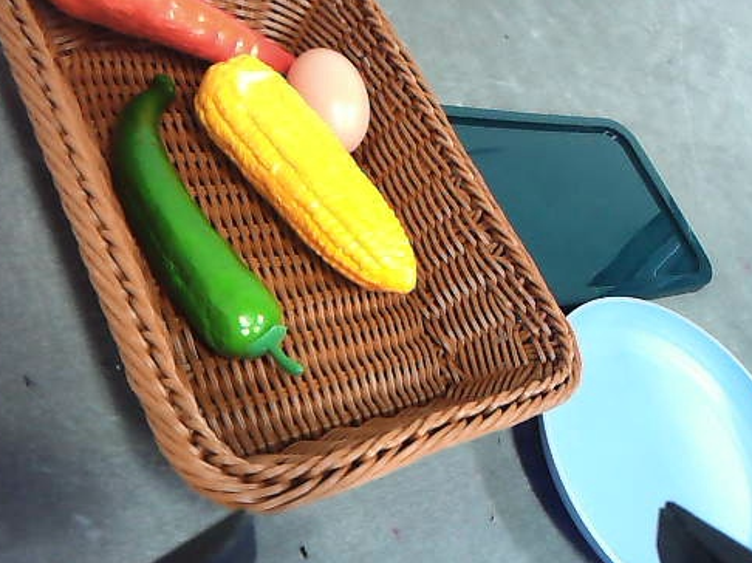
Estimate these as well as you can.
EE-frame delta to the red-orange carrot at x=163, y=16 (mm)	137 to the left / 104 up / 254 forward
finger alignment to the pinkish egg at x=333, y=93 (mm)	66 to the left / 71 up
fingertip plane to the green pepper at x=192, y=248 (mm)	177
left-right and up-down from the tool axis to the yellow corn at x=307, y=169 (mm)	70 to the left / 39 up
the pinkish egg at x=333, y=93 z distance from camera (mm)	364
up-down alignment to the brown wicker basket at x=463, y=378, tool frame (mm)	66 down
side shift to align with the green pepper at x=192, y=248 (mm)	109 to the left
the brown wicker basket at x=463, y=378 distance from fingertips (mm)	239
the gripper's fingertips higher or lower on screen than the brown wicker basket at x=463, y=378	lower
